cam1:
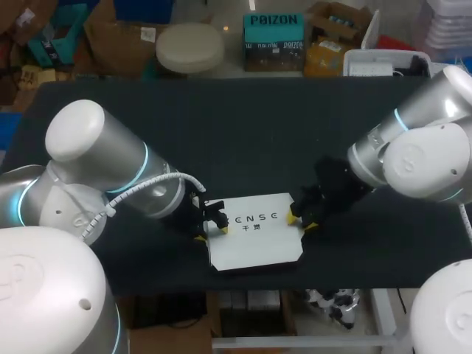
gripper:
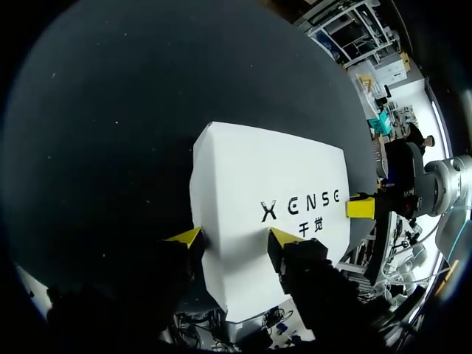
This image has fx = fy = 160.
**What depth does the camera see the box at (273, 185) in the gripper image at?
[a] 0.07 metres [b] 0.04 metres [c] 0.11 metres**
c

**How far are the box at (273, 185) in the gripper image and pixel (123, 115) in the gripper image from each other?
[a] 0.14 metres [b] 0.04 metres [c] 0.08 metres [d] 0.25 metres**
a

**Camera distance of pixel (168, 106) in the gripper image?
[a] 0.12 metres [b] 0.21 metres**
a

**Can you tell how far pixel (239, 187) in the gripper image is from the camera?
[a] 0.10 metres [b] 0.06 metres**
a

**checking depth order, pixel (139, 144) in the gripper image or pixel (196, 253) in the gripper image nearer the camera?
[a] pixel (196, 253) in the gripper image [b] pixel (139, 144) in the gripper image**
a

